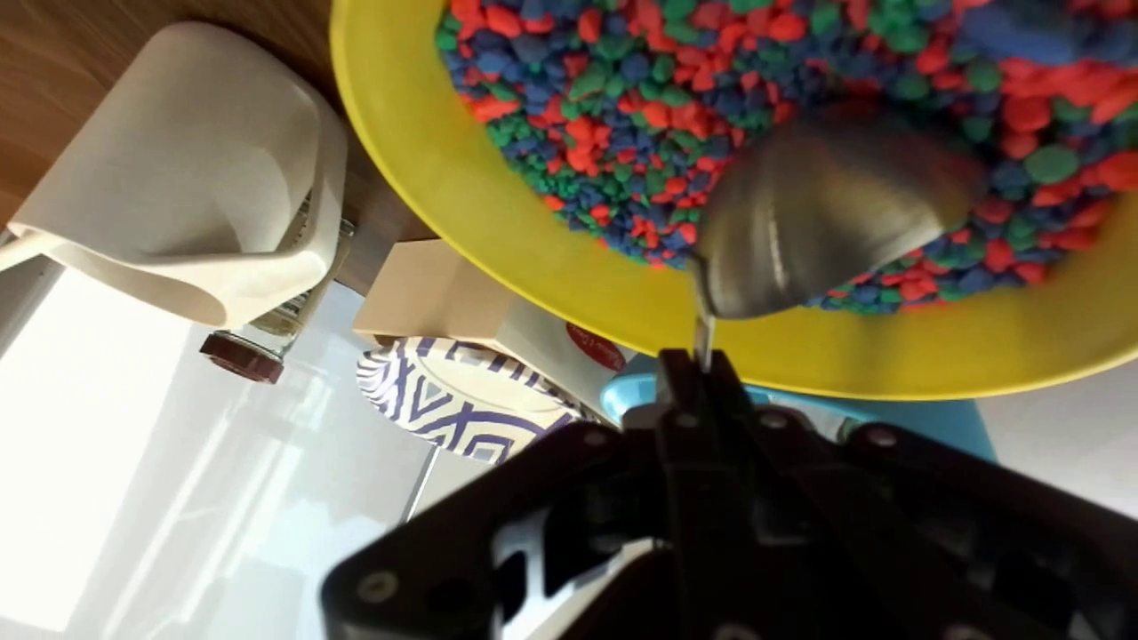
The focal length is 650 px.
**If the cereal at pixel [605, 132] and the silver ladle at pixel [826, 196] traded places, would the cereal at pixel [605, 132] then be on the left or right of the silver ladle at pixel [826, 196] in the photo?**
right

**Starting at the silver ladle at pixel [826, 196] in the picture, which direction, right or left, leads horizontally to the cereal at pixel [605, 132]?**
left

